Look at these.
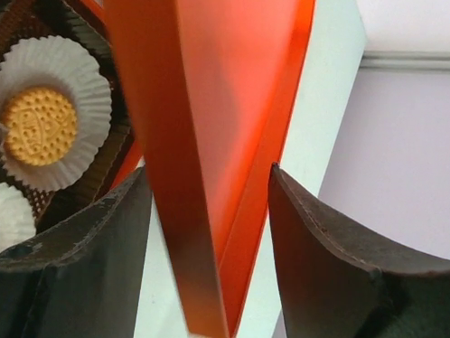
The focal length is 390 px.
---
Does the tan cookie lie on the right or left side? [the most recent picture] left
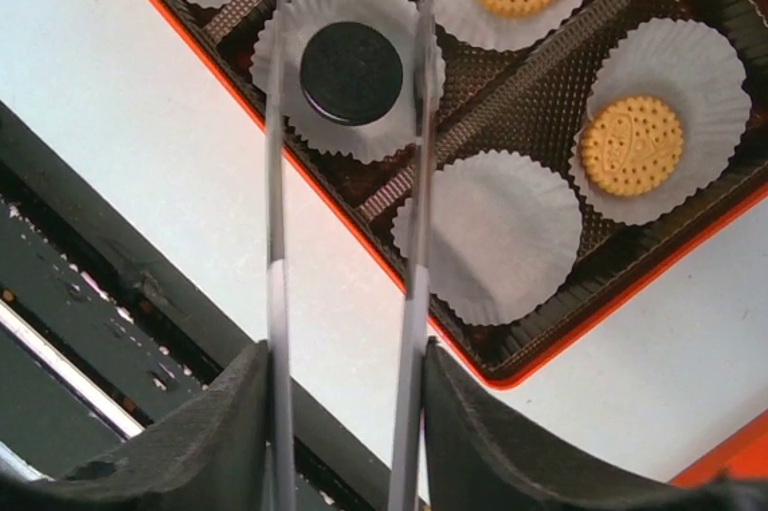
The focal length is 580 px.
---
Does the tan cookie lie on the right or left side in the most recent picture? right
